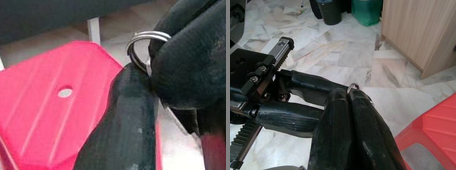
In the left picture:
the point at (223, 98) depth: 7.2 cm
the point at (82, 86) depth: 63.5 cm
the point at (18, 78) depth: 65.8 cm
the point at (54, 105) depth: 60.3 cm
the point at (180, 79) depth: 7.1 cm
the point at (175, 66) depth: 7.2 cm
